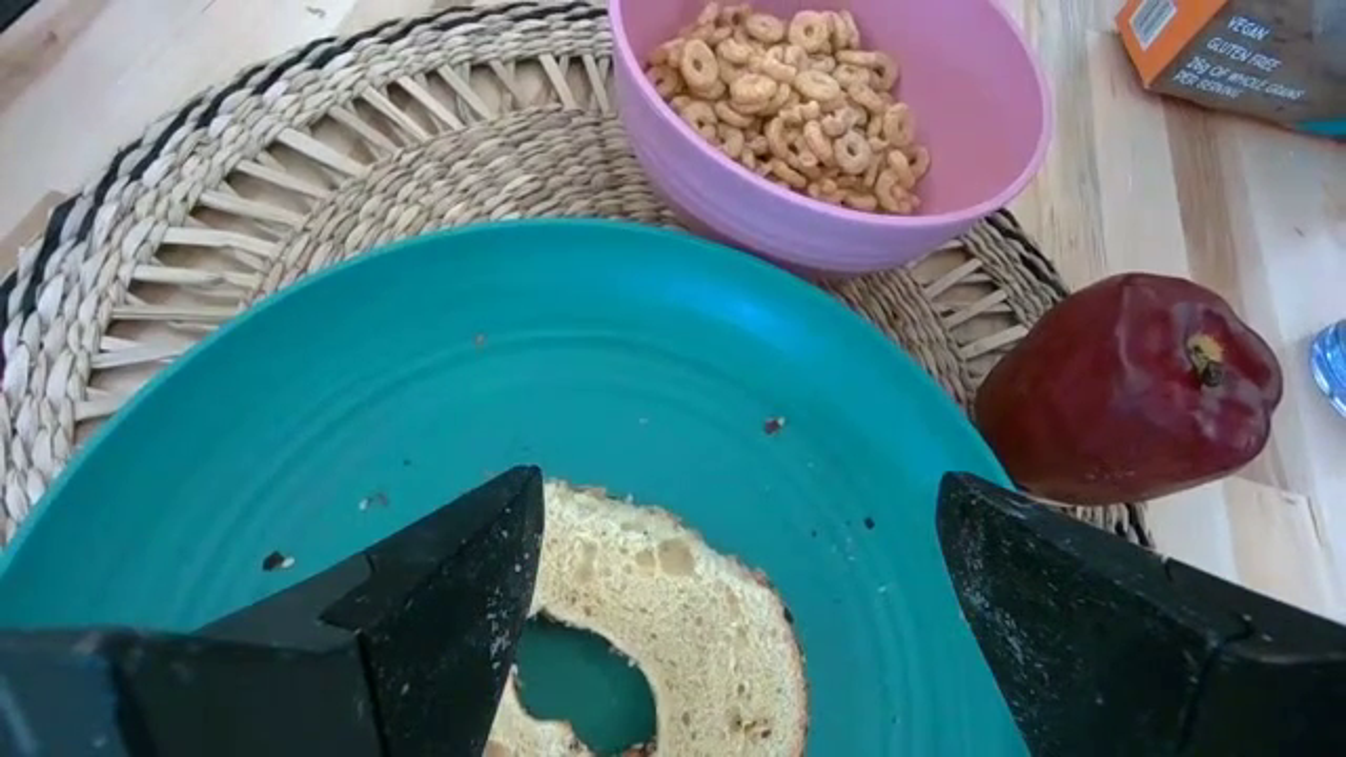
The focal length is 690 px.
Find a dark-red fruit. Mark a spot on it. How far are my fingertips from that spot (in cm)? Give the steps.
Where the fingertips would meet: at (747, 498), depth ≈ 10.9 cm
Dark-red fruit: at (1126, 390), depth ≈ 18.0 cm
Forward = object depth − fingertip depth = 18.0 − 10.9 = 7.1 cm
Right of the fingertips ≈ 10.8 cm
Down from the fingertips ≈ -1.6 cm
Total distance = √(forward² + right² + down²) = √(7.1² + 10.8² + (-1.6)²) = 13.0 cm
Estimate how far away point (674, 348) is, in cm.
22.3
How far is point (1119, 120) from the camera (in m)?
0.363
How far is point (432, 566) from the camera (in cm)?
7.0
